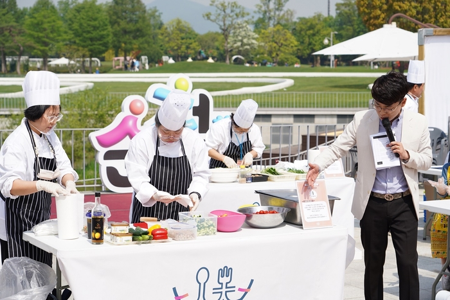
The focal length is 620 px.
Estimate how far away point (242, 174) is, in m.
5.86
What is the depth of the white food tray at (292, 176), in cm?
599.2
